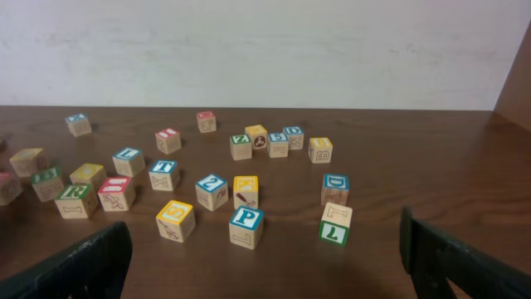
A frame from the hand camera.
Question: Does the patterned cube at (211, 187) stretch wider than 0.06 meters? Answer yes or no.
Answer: No

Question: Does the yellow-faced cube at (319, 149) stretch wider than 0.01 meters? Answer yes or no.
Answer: Yes

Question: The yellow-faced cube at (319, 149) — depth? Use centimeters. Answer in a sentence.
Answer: Along the camera's viewing axis, the yellow-faced cube at (319, 149) is 42.5 centimeters out.

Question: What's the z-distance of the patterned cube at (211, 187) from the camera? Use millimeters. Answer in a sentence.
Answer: From the lens, the patterned cube at (211, 187) is about 333 millimeters away.

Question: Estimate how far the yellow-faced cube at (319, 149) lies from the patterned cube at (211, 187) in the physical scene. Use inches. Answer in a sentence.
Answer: The straight-line distance between the patterned cube at (211, 187) and the yellow-faced cube at (319, 149) is 7.3 inches.

